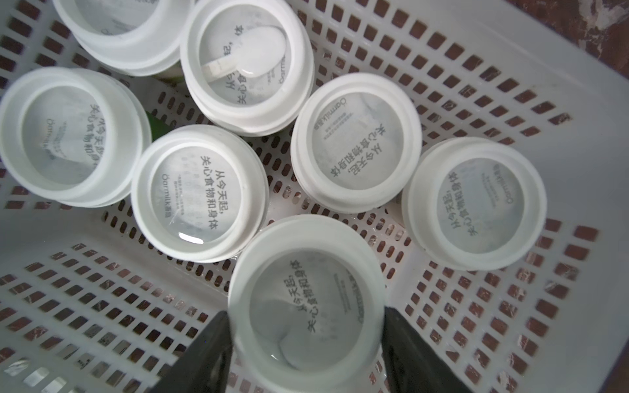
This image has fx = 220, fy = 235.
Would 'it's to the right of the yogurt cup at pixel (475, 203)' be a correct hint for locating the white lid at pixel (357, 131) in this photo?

no

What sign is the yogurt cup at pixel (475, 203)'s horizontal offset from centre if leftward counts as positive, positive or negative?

negative

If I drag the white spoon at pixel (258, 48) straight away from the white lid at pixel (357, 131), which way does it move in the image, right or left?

left

